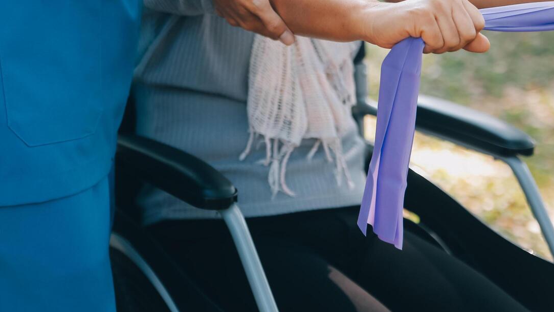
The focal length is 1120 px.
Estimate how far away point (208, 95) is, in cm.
160.8
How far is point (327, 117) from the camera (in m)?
1.634
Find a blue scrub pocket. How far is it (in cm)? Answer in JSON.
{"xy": [49, 53], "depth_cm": 131.2}
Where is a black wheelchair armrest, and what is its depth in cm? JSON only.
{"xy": [466, 126], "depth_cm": 173.1}
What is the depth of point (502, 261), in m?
1.727
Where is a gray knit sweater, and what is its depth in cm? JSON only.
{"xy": [221, 53], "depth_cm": 159.9}
